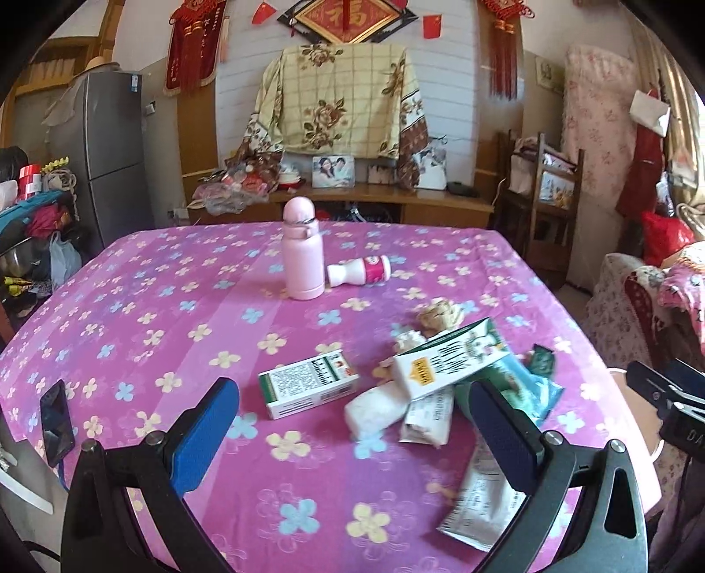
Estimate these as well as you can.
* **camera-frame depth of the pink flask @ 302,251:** 40.6 cm
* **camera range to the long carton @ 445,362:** 25.0 cm
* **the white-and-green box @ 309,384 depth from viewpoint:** 27.7 cm
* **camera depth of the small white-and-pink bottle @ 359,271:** 47.3 cm
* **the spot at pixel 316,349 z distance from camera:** 36.1 cm
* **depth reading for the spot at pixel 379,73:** 112.2 cm
